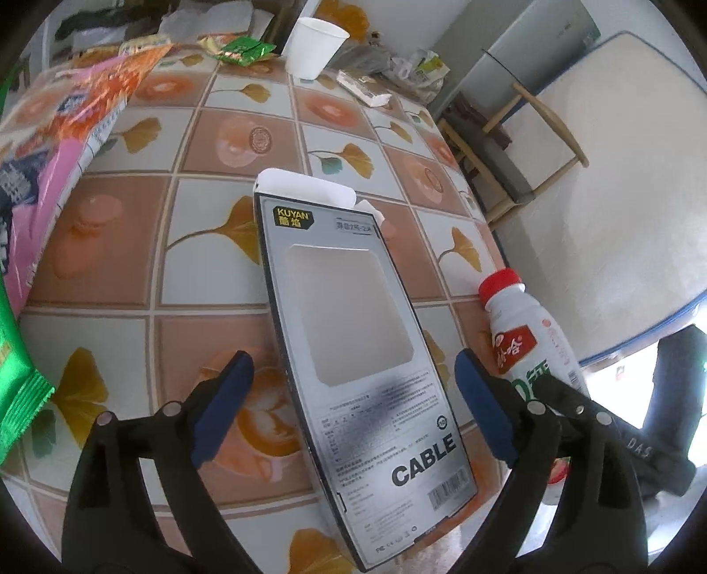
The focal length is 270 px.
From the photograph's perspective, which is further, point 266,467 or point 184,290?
point 184,290

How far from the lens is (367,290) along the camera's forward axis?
13.7cm

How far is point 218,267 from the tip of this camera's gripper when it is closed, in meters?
0.085

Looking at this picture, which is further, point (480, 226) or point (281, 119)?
point (480, 226)

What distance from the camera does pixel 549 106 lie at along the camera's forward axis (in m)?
1.046

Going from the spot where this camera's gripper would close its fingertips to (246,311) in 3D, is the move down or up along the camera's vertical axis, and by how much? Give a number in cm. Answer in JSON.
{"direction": "up", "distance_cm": 1.9}

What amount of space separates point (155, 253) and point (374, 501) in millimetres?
160

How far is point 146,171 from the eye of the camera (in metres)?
0.133

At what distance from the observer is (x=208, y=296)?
0.124m

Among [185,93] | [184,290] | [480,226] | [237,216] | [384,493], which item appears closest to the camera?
[384,493]

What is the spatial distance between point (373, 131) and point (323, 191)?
18.5 centimetres

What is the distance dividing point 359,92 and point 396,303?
33.4 cm

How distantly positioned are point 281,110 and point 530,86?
6.150 ft

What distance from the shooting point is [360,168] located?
23.7 centimetres

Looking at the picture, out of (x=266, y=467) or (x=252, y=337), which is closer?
(x=266, y=467)

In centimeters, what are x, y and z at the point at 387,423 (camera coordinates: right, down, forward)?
(1.4, 6.2, 10.6)

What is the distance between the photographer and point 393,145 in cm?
29.5

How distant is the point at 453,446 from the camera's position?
11.6cm

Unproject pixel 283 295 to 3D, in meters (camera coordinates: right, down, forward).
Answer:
(-0.029, 0.006, 0.109)

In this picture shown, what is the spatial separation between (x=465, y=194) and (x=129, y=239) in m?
0.357

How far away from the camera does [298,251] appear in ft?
0.407

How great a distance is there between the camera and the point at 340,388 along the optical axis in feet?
0.342

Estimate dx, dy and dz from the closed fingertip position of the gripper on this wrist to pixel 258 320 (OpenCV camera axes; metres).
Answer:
(-0.049, -0.015, 0.001)

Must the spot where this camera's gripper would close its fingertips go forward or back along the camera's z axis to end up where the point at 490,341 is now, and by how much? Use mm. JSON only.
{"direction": "forward", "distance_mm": 78}

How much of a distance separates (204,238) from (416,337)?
0.130m

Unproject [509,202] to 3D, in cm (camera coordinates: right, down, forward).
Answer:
(46.8, -24.0, 70.9)

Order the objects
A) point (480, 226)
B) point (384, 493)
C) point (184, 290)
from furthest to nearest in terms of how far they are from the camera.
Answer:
point (480, 226), point (184, 290), point (384, 493)
